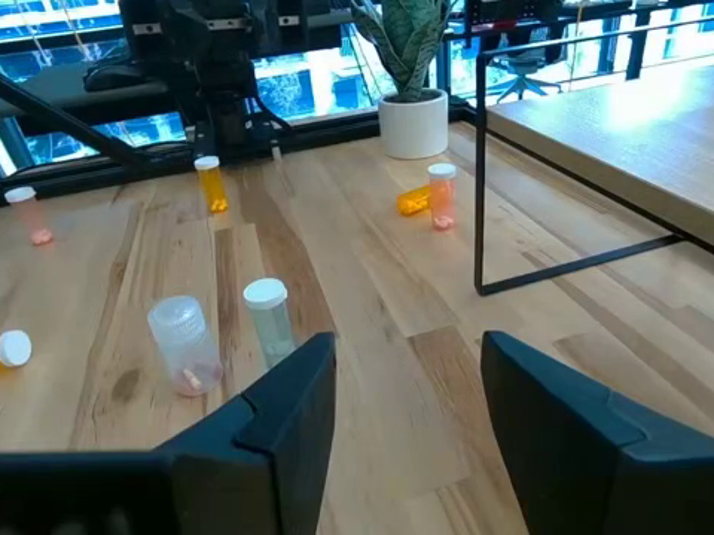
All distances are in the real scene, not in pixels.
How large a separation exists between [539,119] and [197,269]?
1.097ft

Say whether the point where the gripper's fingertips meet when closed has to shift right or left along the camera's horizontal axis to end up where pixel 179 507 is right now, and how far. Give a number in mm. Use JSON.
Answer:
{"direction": "left", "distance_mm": 27}

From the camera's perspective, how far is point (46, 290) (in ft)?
1.526

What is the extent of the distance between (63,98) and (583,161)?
3.455ft

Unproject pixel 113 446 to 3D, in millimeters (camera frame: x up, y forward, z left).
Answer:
(-110, 297, 148)

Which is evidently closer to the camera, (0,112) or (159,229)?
(159,229)

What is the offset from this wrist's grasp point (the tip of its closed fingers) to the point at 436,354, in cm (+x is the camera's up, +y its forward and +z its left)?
(-4.2, 22.6, -4.2)

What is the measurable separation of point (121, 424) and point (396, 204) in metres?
0.351

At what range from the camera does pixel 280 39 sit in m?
0.547

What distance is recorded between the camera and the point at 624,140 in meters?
0.234

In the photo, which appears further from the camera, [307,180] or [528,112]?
[307,180]

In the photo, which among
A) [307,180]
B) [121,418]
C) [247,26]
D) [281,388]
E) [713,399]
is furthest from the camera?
[307,180]

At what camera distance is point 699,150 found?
21.4 cm

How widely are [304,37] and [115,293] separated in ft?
1.162

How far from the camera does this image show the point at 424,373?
321mm

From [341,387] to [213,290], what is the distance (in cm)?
17.5

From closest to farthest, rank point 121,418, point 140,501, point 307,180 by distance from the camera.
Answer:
point 140,501, point 121,418, point 307,180

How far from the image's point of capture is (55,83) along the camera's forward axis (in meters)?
1.059

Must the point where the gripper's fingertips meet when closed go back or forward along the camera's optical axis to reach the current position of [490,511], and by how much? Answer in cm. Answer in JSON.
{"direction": "forward", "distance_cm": 12.8}

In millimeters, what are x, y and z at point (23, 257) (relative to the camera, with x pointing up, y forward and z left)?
(10, 529, 362)

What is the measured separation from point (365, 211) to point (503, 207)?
5.89 inches

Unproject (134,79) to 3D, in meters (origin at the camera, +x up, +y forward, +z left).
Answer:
(0.393, 1.014, 0.463)

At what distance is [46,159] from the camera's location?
76.9 cm

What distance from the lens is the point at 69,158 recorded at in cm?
75.0

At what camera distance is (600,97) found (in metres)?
0.303

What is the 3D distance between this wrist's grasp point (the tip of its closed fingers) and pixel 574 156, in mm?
171

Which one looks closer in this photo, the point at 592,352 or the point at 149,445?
the point at 149,445
